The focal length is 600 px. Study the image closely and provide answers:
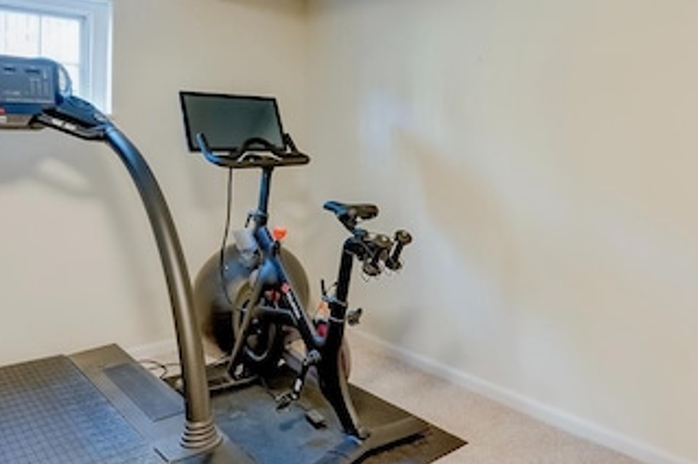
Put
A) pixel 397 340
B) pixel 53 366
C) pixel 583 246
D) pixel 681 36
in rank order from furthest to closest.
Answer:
pixel 397 340
pixel 53 366
pixel 583 246
pixel 681 36

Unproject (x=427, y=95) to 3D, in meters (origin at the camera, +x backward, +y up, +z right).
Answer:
(-3.09, 0.73, 0.43)

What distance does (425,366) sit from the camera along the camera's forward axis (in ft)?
10.8

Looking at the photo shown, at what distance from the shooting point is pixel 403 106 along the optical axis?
10.7ft

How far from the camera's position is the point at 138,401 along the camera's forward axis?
8.52 feet

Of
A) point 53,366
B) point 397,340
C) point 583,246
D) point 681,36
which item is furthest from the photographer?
point 397,340

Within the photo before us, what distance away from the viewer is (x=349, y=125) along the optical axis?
3692mm

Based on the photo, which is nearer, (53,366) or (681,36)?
(681,36)

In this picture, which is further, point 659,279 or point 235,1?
point 235,1

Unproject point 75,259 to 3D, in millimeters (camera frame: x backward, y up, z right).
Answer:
(-3386, -114, -1379)

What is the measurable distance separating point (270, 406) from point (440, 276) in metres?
1.02

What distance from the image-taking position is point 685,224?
6.80ft

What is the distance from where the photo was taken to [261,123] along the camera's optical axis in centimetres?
332

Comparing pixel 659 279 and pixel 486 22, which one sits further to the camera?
pixel 486 22

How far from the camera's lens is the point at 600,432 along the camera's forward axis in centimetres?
245

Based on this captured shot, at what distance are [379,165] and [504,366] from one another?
133 centimetres

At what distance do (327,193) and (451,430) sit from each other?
1.76 meters

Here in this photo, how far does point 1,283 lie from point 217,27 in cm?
176

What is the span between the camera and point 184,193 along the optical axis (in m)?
3.68

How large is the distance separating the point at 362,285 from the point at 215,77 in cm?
154

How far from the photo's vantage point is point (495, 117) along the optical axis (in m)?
2.74

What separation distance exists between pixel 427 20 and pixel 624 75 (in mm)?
1191

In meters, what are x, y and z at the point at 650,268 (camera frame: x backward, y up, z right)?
(-2.20, -0.14, 1.18)
